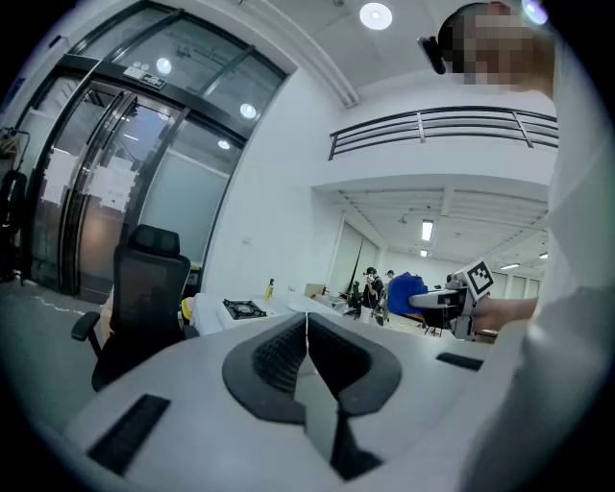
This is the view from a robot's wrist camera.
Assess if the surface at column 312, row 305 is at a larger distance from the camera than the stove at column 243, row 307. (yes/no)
Yes.
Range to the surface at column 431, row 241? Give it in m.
That's 3.458m.
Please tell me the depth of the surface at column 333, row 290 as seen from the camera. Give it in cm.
Close to 368.9cm.
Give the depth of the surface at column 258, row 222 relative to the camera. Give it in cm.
180.2cm, roughly.
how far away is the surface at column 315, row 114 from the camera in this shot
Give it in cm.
221.8cm or so.
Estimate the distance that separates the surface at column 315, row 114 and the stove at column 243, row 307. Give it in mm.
Straight line: 3225mm.
